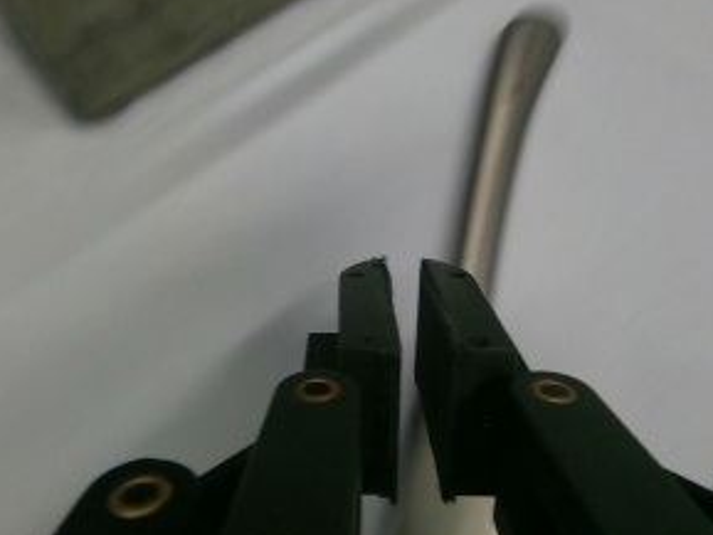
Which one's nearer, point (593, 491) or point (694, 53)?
Point (593, 491).
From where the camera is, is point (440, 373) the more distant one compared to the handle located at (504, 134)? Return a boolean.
False
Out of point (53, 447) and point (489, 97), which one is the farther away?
Point (489, 97).
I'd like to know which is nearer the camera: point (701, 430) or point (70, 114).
Point (701, 430).
